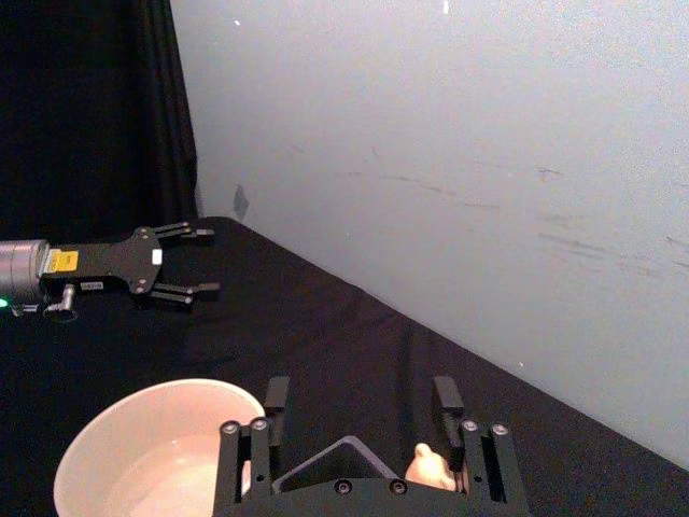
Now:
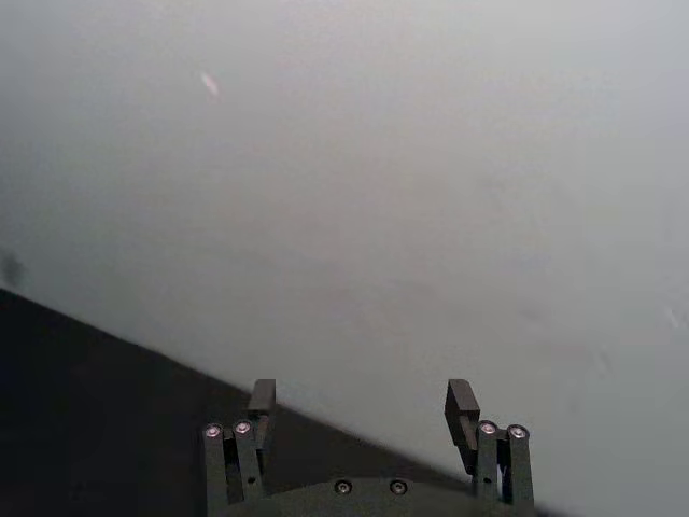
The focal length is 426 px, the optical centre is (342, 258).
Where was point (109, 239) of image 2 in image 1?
[324, 178]
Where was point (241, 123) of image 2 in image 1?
[478, 50]
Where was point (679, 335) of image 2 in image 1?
out of view
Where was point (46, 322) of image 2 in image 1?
[266, 251]
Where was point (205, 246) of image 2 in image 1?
[419, 187]
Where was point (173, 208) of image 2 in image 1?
[390, 147]
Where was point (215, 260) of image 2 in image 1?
[429, 202]
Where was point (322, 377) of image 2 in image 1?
[537, 338]
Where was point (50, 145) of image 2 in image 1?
[280, 90]
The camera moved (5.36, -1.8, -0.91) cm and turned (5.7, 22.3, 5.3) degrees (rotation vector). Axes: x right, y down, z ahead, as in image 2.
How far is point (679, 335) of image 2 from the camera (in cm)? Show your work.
Same point in image 1: out of view, so can't triangulate
Depth by eye ≈ 30.8 cm
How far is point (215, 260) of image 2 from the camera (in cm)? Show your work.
Same point in image 1: (429, 202)
Lens distortion: small
Corrected for the turn = (429, 202) rotated by (-5.7, -22.3, -5.3) degrees = (258, 245)
Disparity in x = 258 - 215 = 43 px
Pixels from centre = 258 - 342 = -84 px
Depth = (focal length × move right - pixels from centre × move ahead) / disparity = (426 × 5.36 - (-84) × (-0.91)) / 43 = (2283.36 - 76.44) / 43 = 2206.92 / 43 = 51.3 cm
